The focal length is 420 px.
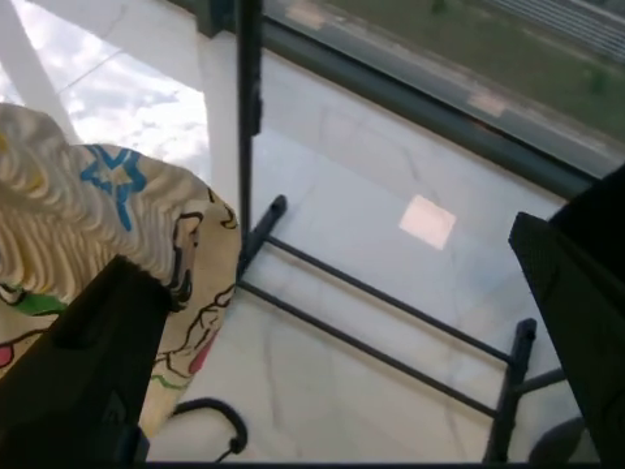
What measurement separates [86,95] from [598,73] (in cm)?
143.3

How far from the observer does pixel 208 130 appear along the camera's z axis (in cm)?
126.3

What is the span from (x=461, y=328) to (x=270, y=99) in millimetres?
897

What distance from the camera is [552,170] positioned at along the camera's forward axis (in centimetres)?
129.3

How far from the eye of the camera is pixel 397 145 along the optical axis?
1329mm

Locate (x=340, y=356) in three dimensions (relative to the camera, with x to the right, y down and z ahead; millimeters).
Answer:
(67, 289, 1001)

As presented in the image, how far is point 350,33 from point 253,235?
71.7 centimetres

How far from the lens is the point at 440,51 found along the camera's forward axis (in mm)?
1211

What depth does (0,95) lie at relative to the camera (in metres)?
1.224

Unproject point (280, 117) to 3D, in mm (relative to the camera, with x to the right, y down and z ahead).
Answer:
(-99, -366, 1325)

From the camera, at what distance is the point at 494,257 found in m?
1.180

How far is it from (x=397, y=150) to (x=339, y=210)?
11.98 inches

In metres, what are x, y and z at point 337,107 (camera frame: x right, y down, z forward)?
(0.084, -0.415, 1.376)

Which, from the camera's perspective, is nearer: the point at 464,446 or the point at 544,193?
the point at 464,446

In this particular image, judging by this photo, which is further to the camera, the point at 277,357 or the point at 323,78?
the point at 323,78

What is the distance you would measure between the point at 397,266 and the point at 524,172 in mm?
544

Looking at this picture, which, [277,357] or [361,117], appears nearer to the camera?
[277,357]

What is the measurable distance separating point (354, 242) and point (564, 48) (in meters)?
0.733

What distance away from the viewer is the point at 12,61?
129.9 centimetres

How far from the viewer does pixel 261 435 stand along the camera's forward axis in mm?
891

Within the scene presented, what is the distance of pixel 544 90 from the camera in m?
1.159
